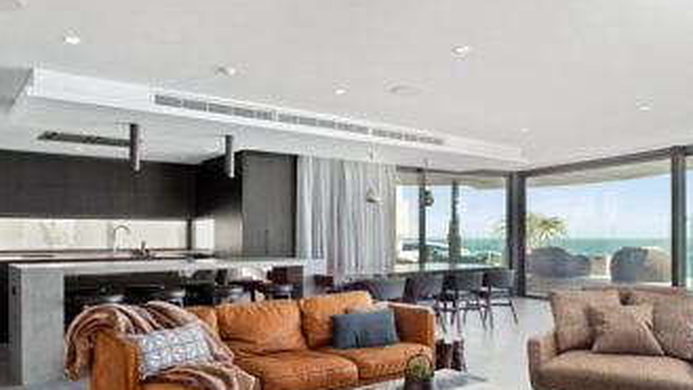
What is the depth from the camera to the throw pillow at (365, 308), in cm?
434.4
